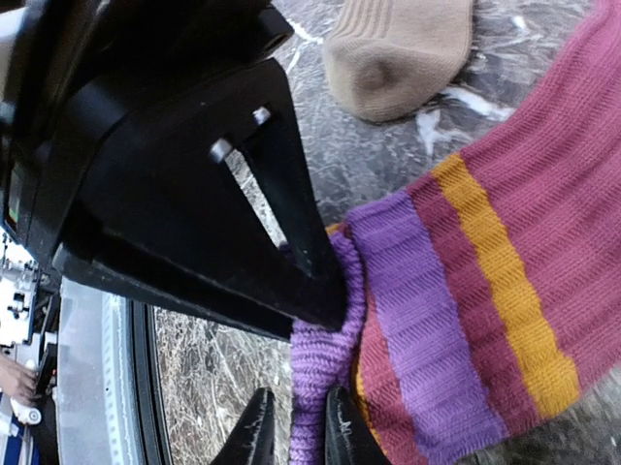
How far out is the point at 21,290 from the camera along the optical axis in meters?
2.199

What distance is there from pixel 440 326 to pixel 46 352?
74.3cm

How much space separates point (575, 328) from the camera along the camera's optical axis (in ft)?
0.182

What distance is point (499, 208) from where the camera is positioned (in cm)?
7.7

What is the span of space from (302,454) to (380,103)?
119 millimetres

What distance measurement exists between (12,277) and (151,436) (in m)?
3.117

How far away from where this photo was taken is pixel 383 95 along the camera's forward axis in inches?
4.40

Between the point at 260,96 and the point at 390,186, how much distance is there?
0.182 feet

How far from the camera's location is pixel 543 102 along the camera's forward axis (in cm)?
7.2

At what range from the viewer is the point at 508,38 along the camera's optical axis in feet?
0.289

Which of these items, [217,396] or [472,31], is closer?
[472,31]

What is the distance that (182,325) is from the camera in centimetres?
18.0

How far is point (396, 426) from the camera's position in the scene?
7.5 cm

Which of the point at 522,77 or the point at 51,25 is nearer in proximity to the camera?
the point at 51,25

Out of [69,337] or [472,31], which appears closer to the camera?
[472,31]

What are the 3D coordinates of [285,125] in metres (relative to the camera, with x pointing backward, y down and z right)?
(-0.087, -0.029, -0.004)

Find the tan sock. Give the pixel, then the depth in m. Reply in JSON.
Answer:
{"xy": [398, 58], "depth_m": 0.103}

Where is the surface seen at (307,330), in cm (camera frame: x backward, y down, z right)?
(-9.6, 2.9, 0.2)
